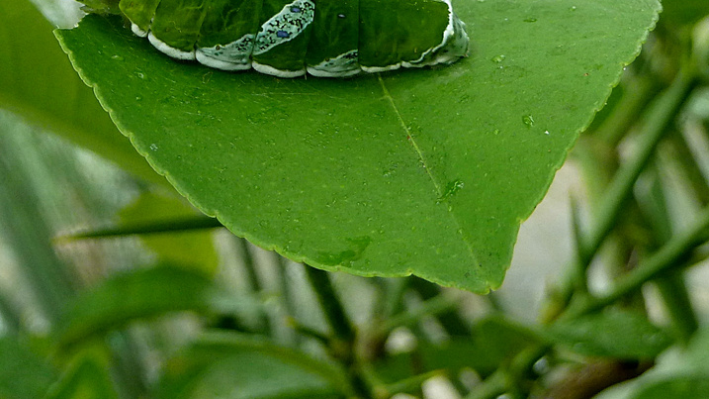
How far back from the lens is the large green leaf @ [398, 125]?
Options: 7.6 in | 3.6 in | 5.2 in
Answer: 5.2 in
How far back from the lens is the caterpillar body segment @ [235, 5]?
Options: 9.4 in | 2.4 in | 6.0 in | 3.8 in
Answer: 6.0 in
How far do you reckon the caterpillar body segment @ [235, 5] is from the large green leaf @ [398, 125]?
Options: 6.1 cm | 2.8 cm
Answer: 2.8 cm
